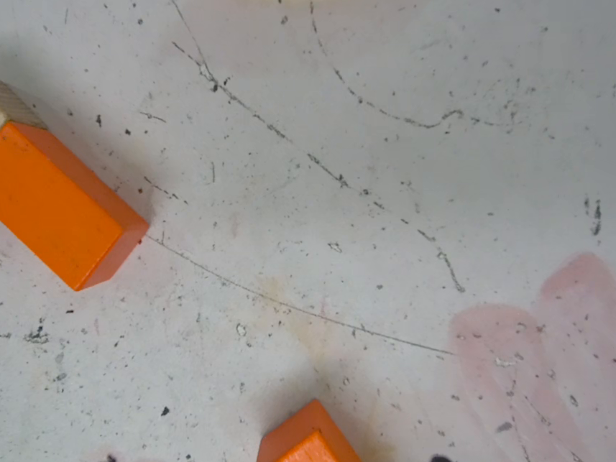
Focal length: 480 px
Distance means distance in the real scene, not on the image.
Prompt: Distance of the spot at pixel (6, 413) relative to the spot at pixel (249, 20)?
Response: They're about 7.5 inches apart.

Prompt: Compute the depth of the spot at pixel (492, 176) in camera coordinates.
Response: Looks like 7.9 inches.

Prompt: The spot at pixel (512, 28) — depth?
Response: About 7.8 inches from the camera.

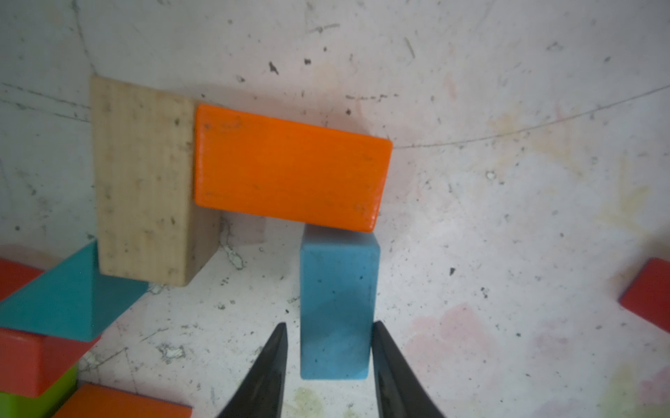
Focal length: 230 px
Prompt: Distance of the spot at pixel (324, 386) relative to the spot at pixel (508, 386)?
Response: They're about 4.4 inches apart.

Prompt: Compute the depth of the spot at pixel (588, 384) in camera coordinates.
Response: Looks like 5.6 inches.

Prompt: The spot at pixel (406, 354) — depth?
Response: About 5.2 inches from the camera.

